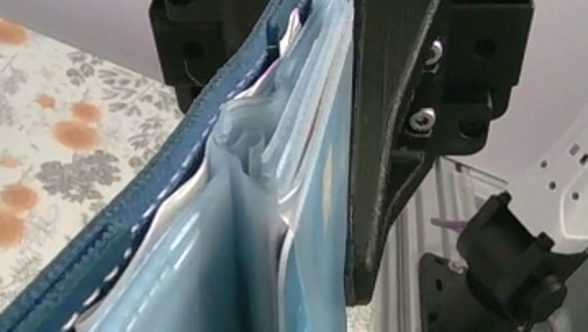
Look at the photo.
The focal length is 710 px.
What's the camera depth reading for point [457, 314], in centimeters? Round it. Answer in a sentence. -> It's 60 cm away.
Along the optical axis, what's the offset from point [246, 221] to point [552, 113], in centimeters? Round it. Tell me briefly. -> Something like 76 cm.
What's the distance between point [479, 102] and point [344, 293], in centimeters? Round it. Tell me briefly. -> Just about 9 cm.
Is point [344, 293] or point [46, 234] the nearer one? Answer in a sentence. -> Point [344, 293] is nearer the lens.
